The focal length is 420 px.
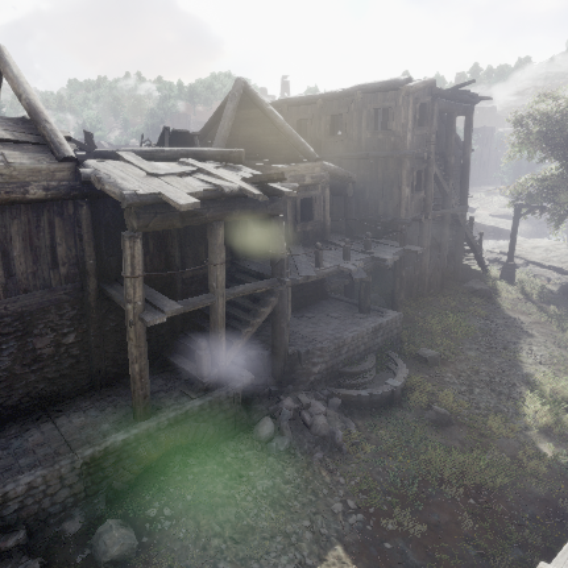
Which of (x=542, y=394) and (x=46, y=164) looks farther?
(x=542, y=394)

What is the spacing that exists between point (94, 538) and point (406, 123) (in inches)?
716

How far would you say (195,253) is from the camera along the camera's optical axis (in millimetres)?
12634

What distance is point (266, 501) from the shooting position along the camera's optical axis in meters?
9.71

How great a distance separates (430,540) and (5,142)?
13194 millimetres

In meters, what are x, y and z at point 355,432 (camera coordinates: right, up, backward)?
(1.94, -4.17, -11.98)

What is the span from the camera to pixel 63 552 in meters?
7.78

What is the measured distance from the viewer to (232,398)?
11.0 metres

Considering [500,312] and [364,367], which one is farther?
[500,312]

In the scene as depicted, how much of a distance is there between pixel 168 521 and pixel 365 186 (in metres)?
16.3

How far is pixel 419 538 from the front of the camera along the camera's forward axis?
9662 millimetres

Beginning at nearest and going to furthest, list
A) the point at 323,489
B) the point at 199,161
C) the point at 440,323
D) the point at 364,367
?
the point at 323,489
the point at 199,161
the point at 364,367
the point at 440,323

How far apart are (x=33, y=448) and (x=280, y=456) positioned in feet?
19.3

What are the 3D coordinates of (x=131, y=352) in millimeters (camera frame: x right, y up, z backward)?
(-3479, -1552, -9245)

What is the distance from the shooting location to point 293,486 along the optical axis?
10.2 m

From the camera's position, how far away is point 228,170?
11.7 metres

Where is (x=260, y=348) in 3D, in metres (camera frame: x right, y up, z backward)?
(-0.80, -2.08, -13.53)

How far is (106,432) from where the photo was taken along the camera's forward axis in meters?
9.25

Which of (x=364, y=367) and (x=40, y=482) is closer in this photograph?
(x=40, y=482)

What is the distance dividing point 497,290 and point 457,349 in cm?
942

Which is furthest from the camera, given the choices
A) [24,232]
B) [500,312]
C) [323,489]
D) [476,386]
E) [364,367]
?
[500,312]

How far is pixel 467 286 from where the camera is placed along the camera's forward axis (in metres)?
24.0

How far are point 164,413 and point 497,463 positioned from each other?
358 inches
